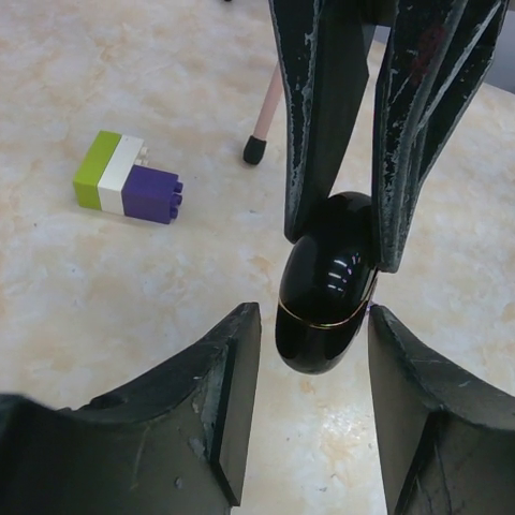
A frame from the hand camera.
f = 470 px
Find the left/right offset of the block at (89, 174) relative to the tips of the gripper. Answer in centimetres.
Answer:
Left 18.0 cm.
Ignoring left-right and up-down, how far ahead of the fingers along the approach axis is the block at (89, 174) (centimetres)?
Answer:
About 21.3 cm.
